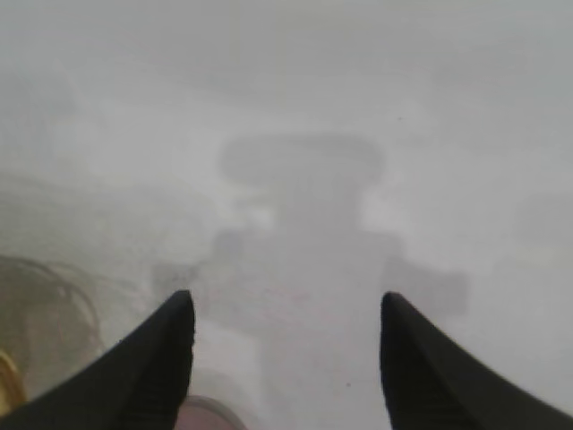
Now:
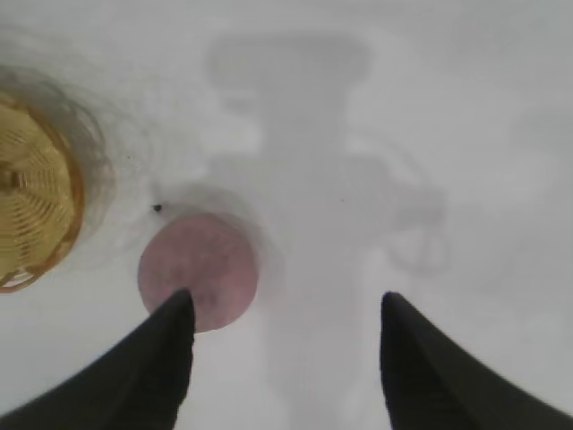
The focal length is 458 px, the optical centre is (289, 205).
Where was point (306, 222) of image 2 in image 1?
[309, 408]
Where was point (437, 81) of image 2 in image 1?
[438, 256]
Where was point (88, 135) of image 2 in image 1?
[80, 318]
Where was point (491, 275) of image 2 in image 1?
out of view
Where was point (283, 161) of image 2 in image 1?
[282, 341]
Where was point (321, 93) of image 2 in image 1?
[320, 269]
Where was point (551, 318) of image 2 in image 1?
out of view
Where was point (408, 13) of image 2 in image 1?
[402, 192]
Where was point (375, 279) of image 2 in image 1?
out of view
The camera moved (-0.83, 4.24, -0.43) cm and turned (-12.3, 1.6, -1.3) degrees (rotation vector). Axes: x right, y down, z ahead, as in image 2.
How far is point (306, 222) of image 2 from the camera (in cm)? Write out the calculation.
Same point in image 1: (309, 408)
Lens distortion: small
Corrected for the turn = (309, 408) rotated by (12.3, -1.6, 1.3) degrees = (292, 299)
Disparity in y = 299 − 222 = 77 px
Pixels from centre = 299 − 205 = 94 px
Depth = (focal length × move down − pixels from centre × move ahead) / disparity = (458 × 4.24 − 94 × (-0.43)) / 77 = (1941.92 − (-40.42)) / 77 = 1982.34 / 77 = 25.7 cm
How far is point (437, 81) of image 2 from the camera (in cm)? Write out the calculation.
Same point in image 1: (438, 256)
Lens distortion: small
Corrected for the turn = (438, 256) rotated by (12.3, -1.6, 1.3) degrees = (424, 160)
Disparity in y = 160 − 81 = 79 px
Pixels from centre = 160 − 205 = -45 px
Depth = (focal length × move down − pixels from centre × move ahead) / disparity = (458 × 4.24 − (-45) × (-0.43)) / 79 = (1941.92 − 19.35) / 79 = 1922.57 / 79 = 24.3 cm
